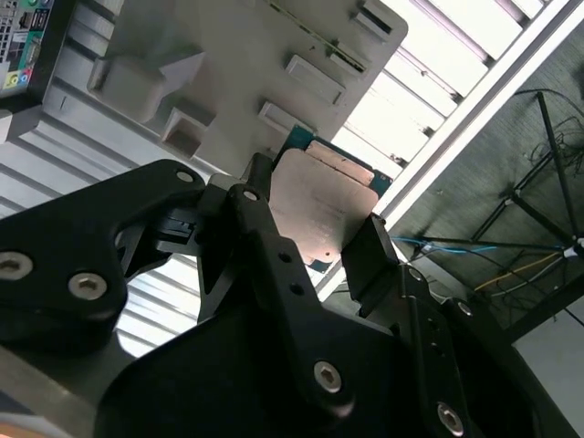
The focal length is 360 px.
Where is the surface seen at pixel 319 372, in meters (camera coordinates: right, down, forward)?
(0.005, 0.028, 0.063)

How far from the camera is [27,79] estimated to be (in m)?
0.315

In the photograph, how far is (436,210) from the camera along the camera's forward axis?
1.330 m

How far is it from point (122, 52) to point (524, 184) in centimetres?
135.1

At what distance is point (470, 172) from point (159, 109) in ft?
3.897

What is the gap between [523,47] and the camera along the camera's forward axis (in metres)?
0.322

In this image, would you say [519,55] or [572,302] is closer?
[519,55]

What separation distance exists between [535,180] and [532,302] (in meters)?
0.586

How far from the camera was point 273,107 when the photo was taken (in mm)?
331

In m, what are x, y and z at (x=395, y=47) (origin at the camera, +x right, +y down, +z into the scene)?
(0.092, -0.149, 0.317)

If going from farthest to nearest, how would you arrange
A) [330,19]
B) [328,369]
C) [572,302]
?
1. [572,302]
2. [330,19]
3. [328,369]

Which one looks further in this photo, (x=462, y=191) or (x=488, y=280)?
(x=488, y=280)

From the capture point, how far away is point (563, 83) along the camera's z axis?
1122 millimetres

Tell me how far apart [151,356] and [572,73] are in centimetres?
145.8

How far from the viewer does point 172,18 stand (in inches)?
12.05

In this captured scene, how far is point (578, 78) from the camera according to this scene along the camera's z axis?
1.116 meters

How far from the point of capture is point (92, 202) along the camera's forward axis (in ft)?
0.266
